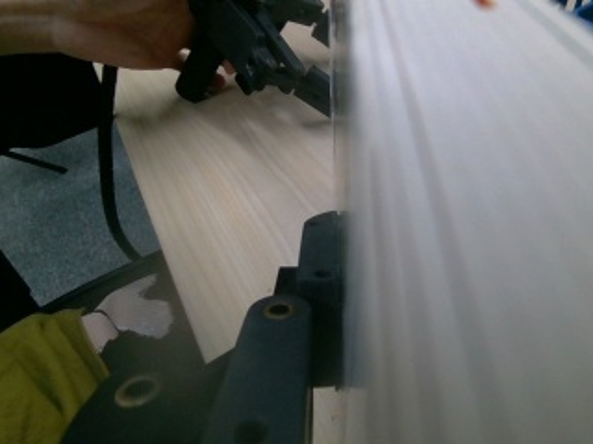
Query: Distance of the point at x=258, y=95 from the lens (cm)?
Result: 33.0 centimetres
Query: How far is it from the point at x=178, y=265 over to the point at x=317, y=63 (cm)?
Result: 21.1 centimetres
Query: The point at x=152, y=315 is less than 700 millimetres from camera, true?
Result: yes
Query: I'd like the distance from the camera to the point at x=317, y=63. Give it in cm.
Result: 34.1 centimetres
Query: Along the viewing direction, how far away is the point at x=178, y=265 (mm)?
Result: 229 millimetres
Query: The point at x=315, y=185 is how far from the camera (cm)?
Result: 24.6 centimetres
